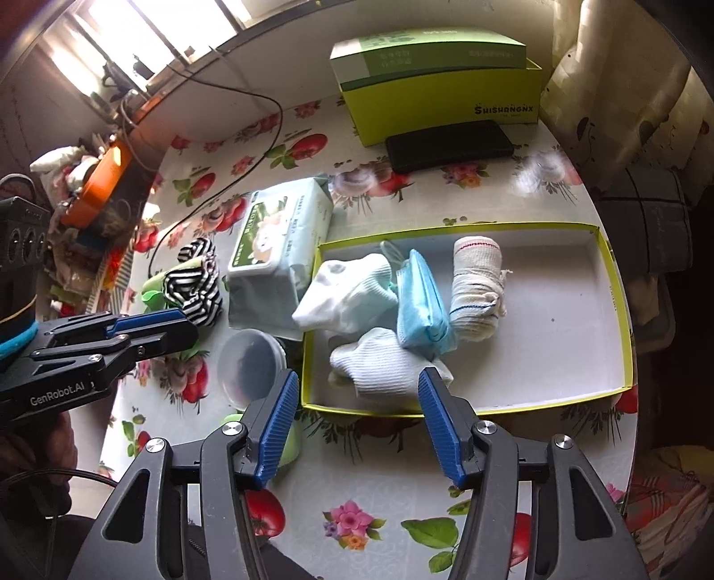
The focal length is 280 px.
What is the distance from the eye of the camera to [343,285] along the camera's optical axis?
0.207 m

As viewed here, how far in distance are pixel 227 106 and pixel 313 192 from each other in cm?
40.5

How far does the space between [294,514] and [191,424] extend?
176 millimetres

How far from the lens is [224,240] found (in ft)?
1.206

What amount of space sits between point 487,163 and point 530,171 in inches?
2.18

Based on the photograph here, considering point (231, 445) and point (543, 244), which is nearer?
point (231, 445)

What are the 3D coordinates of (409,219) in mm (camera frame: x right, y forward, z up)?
(57, 280, 89)

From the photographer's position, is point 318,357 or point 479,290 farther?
point 318,357

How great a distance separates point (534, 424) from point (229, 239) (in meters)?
0.428

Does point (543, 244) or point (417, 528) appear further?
point (543, 244)

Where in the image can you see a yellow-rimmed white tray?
(618, 312)

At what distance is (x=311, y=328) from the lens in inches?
8.24

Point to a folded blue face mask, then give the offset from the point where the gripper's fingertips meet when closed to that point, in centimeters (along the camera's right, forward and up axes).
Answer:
(420, 304), offset (4.3, 6.0, 3.6)

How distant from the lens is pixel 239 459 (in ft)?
0.222

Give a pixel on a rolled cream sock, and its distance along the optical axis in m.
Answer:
[478,286], 0.184 m

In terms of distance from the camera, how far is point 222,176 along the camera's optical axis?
44.9 cm

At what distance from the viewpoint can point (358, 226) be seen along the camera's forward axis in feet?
0.977

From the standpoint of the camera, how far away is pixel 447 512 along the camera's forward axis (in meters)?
0.173

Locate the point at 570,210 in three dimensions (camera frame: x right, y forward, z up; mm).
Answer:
(235, 222, 102)

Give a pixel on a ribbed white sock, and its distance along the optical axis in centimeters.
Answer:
(384, 362), 18.6 centimeters

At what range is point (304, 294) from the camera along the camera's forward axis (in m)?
0.242
